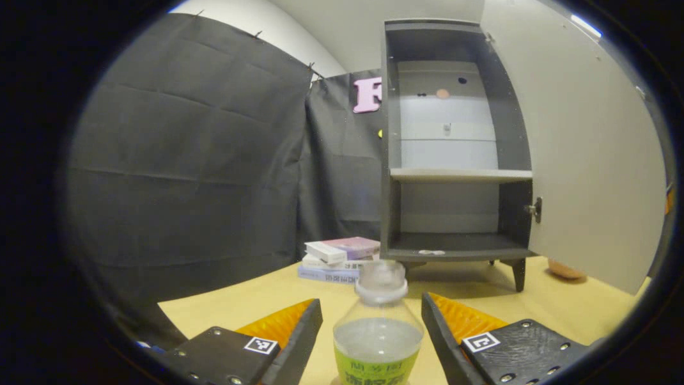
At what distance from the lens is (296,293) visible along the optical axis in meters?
0.471

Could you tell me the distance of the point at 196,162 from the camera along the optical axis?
736 mm

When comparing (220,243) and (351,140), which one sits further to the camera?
(351,140)

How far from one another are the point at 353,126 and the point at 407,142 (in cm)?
58.3

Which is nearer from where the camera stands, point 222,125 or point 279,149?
point 222,125

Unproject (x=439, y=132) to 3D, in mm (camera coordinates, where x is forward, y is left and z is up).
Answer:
(687, -369, 266)

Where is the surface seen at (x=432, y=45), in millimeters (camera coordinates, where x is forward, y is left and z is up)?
(566, -346, 688)

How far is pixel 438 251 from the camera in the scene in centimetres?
45.3

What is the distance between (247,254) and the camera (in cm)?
92.5

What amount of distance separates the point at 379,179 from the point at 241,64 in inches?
44.37

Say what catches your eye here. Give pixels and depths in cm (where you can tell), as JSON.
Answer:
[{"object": "bottle", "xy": [377, 336]}, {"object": "cabinet door", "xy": [584, 151]}, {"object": "counter", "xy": [255, 298], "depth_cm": 41.0}, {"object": "pale shelf", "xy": [459, 175], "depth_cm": 40.2}]

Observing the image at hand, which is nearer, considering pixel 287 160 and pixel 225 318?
pixel 225 318

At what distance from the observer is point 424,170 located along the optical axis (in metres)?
0.430

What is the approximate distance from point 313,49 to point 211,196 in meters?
2.376

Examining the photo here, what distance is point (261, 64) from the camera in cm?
98.3

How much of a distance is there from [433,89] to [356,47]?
2.393 meters

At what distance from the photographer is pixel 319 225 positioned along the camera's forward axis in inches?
46.22

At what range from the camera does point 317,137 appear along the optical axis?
123.0cm
